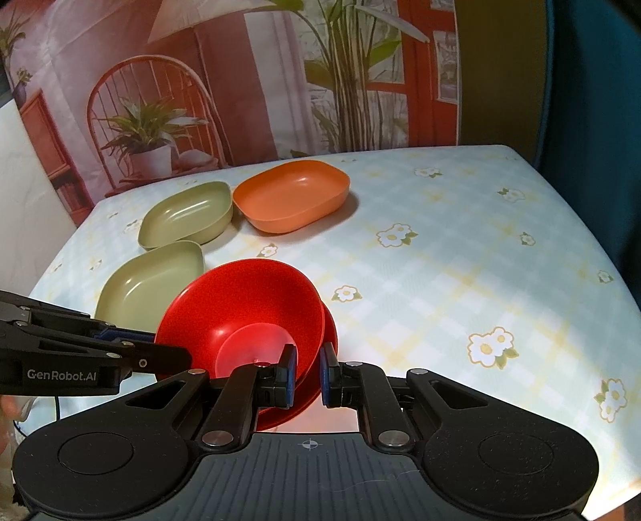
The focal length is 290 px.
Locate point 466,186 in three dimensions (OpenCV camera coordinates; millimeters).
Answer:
(230, -137, 376)

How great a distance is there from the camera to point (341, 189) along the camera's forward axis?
36.9 centimetres

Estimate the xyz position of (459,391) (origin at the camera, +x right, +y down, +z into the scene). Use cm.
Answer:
(4.3, 3.1, 7.3)

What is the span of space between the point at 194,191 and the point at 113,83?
43.5 centimetres

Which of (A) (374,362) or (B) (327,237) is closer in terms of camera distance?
(A) (374,362)

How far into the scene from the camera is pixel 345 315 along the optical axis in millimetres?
261

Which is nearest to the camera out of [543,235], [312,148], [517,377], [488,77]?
[517,377]

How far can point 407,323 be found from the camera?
0.794 ft

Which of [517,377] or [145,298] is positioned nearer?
[517,377]

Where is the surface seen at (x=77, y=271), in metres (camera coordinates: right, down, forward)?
(-0.404, -0.017, 0.415)

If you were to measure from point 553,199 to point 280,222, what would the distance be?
0.40 m

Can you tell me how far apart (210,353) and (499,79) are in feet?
2.15

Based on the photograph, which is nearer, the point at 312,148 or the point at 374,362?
the point at 374,362

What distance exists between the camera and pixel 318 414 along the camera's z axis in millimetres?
199

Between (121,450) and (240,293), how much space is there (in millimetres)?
161

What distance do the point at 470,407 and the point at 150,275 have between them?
0.37 meters

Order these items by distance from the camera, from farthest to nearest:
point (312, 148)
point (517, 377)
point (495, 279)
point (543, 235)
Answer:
point (312, 148) → point (543, 235) → point (495, 279) → point (517, 377)

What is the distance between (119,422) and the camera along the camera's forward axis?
0.06 metres

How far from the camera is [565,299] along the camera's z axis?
21.3cm

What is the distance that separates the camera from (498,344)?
206 millimetres

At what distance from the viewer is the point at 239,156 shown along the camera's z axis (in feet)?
2.08

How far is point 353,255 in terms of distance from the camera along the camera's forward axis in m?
0.31

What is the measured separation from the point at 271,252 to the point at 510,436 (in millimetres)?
314
